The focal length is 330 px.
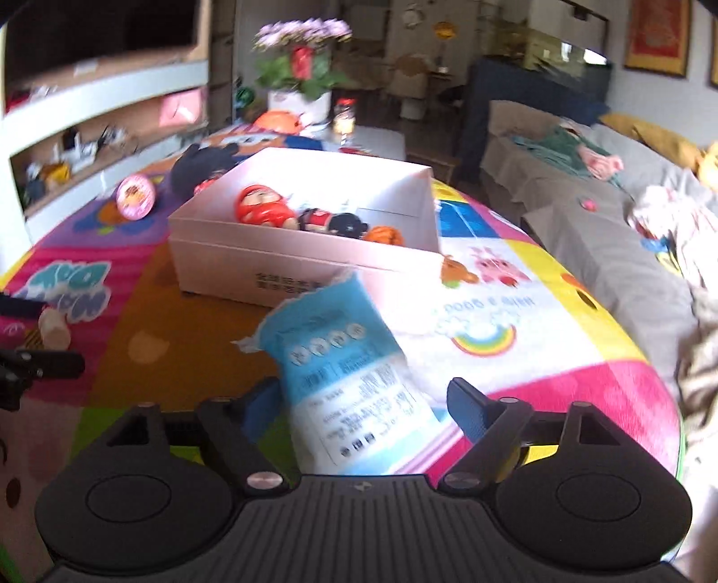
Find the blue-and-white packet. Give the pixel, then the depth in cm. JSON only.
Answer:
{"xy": [350, 381], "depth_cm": 14.5}

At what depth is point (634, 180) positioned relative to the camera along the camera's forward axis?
1.09 meters

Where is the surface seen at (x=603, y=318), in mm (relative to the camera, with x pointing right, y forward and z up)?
(238, 272, -16)

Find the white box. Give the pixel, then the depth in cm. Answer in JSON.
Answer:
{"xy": [310, 251], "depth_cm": 20.9}

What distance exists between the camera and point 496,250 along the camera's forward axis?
13.53 inches

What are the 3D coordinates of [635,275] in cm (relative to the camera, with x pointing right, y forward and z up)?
(58.1, 54.1, 6.0)

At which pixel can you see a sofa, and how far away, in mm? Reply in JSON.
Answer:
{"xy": [606, 251], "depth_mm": 621}

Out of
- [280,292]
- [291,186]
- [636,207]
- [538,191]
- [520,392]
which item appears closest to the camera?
[520,392]

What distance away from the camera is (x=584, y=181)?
1.05 m

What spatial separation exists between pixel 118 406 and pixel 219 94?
2.95m

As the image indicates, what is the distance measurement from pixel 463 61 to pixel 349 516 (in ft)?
15.66

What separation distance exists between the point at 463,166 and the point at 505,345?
6.891 ft

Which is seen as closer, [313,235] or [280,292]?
[313,235]

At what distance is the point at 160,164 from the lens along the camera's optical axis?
0.45 metres

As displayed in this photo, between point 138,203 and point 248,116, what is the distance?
3.20 m

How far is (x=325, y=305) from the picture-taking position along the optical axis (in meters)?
0.17

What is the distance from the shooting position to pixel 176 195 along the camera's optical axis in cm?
38.3

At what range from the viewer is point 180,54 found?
1627 millimetres

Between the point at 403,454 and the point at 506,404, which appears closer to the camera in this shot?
the point at 506,404

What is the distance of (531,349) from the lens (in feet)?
0.76
